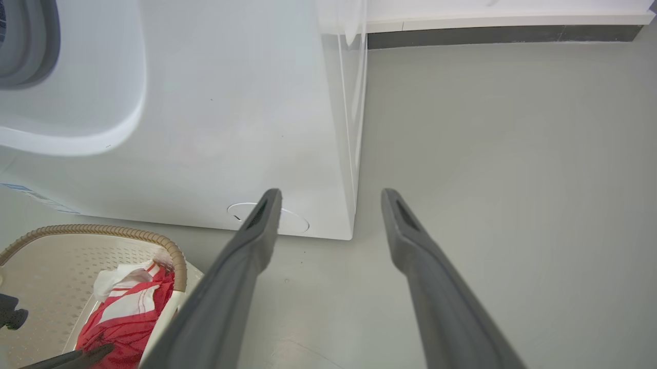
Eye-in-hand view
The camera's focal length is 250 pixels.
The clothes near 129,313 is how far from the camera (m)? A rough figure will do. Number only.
0.29
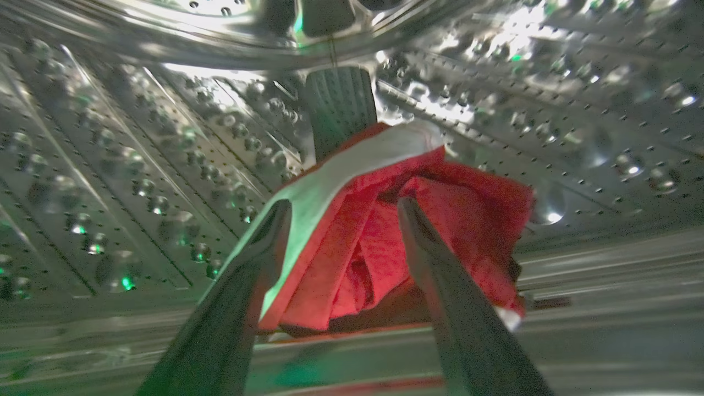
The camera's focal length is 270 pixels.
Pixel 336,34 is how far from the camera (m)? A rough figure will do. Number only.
0.30
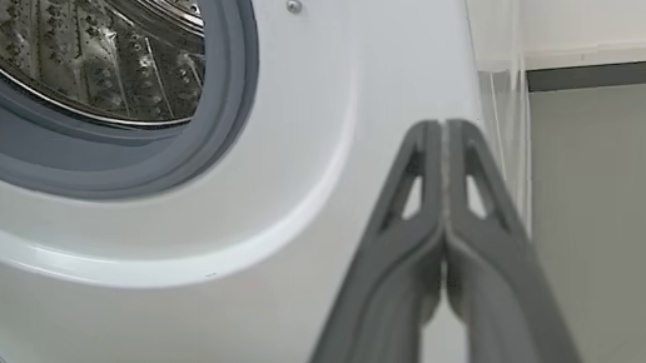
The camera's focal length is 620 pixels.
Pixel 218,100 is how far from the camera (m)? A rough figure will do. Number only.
0.42
